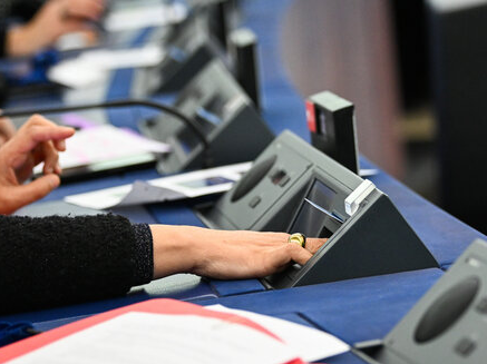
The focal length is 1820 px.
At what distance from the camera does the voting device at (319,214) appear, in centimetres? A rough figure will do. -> It's roughly 164 cm from the lens.
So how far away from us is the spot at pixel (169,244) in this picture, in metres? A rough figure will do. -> It's about 1.60 m away.
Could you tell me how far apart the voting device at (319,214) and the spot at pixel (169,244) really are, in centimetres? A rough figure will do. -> It's about 14 cm.
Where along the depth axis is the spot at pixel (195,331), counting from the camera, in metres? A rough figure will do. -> 1.32 m or so.
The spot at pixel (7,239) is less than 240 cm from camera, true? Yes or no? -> yes
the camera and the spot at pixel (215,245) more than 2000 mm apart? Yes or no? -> no
